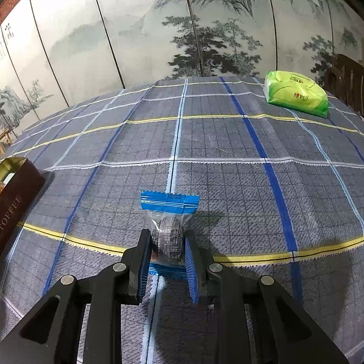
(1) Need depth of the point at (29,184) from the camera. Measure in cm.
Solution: 18.3 cm
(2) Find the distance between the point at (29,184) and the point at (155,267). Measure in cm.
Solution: 22.8 cm
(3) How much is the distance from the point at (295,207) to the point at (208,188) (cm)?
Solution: 8.6 cm
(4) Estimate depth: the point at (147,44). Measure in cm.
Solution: 73.1 cm
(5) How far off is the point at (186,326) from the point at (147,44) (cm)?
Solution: 110.7 cm
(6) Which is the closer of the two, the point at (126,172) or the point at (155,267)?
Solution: the point at (155,267)
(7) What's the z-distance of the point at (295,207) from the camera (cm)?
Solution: 13.3 cm
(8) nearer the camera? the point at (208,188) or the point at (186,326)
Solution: the point at (186,326)
